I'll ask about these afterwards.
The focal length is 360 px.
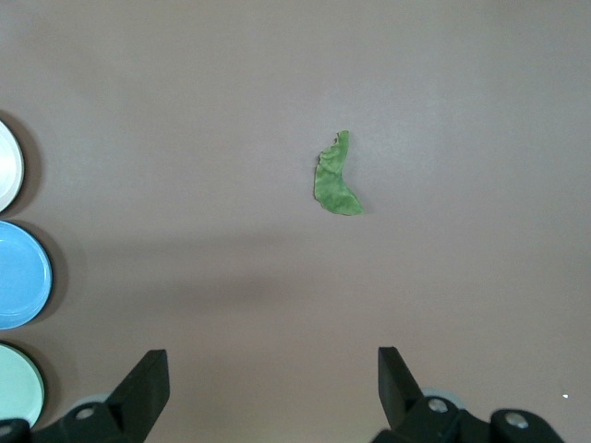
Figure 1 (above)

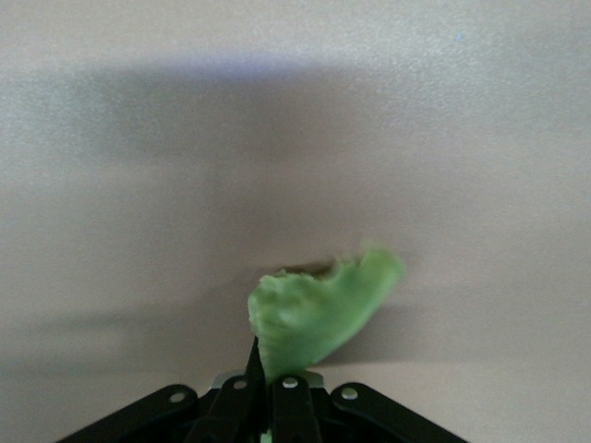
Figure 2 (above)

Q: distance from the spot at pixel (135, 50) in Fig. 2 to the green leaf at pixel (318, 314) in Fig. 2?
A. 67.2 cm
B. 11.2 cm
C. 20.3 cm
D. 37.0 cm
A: B. 11.2 cm
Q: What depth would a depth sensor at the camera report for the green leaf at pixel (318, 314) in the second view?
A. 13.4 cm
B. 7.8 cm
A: A. 13.4 cm
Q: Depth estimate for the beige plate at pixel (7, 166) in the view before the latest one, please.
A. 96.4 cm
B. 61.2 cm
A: B. 61.2 cm
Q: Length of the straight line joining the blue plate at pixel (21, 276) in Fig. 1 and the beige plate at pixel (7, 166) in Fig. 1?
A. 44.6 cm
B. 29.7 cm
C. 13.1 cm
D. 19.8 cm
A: D. 19.8 cm
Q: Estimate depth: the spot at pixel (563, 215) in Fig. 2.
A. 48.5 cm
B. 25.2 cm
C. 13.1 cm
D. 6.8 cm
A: C. 13.1 cm
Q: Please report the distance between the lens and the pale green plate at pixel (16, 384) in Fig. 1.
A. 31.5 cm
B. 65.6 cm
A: B. 65.6 cm
